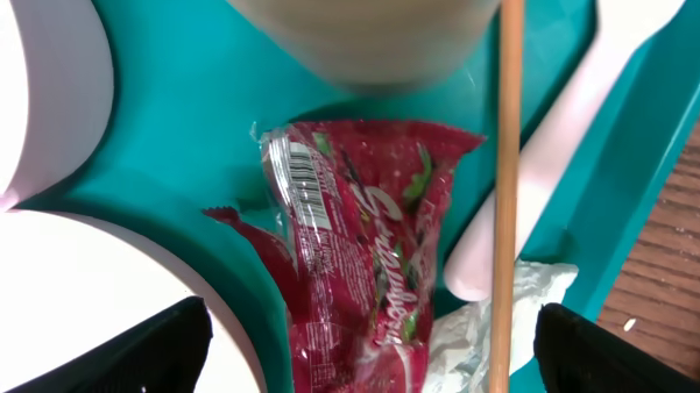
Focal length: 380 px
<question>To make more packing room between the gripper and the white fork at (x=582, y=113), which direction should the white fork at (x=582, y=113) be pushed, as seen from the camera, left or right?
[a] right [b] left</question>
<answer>[a] right</answer>
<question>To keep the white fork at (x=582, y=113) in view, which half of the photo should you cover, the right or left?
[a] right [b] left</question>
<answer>[b] left</answer>
